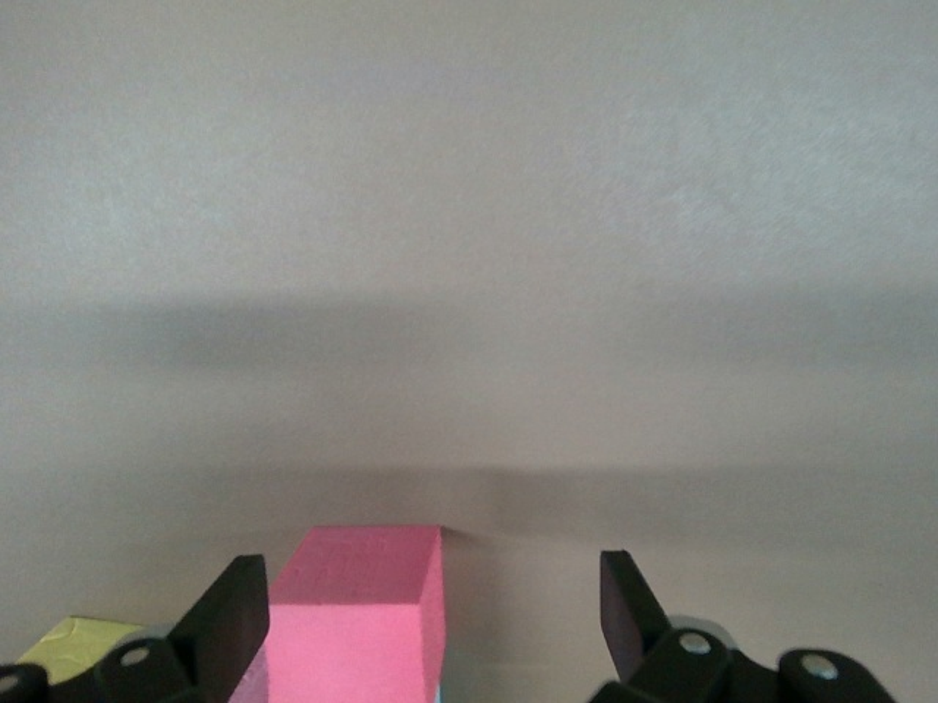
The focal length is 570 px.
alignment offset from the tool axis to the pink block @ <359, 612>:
Left by 1.1 inches and down by 1.2 inches.
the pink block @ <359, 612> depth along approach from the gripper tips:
0.9 inches.
